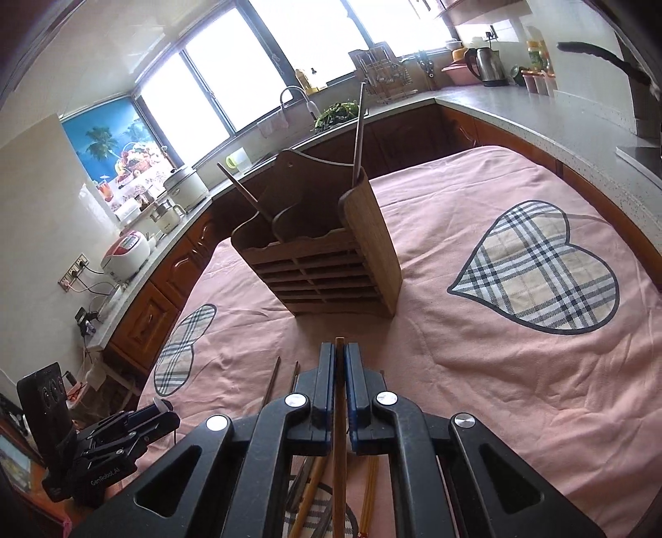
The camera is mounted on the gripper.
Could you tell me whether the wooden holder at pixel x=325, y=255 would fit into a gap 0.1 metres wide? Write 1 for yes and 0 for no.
0

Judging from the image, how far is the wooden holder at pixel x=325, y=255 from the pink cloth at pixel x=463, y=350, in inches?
6 inches.

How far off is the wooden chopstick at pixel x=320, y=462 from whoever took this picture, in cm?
18 centimetres.

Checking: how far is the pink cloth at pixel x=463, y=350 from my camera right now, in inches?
8 inches.

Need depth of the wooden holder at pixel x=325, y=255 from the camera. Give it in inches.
9 inches.

